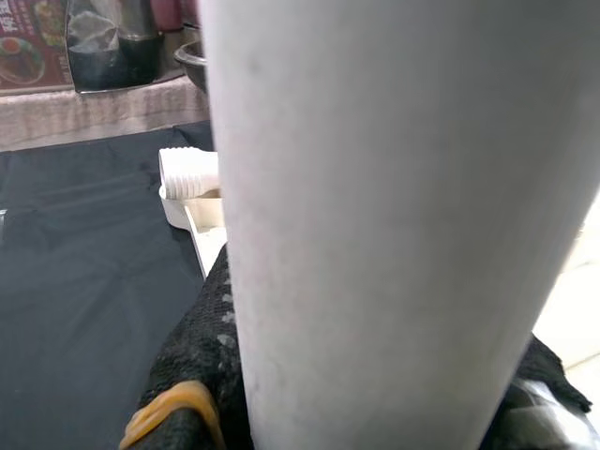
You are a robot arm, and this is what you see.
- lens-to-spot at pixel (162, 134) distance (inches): 23.3
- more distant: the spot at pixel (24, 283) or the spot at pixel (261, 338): spot at pixel (24, 283)
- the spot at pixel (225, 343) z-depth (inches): 2.6
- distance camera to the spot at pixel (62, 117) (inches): 31.8
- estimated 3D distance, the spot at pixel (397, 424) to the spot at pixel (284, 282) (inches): 1.2
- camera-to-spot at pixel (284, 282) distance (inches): 2.1
